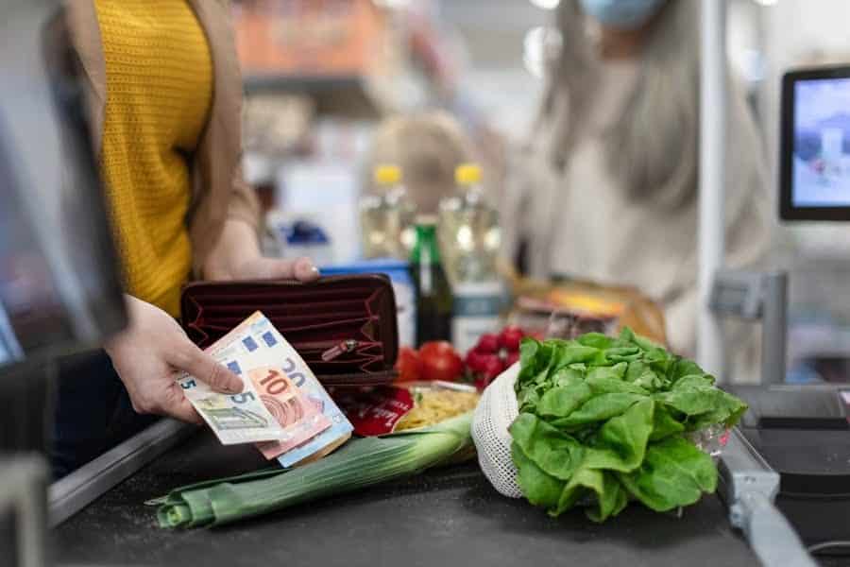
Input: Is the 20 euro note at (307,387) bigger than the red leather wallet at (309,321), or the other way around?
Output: the red leather wallet
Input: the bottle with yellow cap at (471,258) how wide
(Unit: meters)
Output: 0.07 meters
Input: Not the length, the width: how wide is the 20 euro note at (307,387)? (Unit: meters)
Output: 0.07 meters
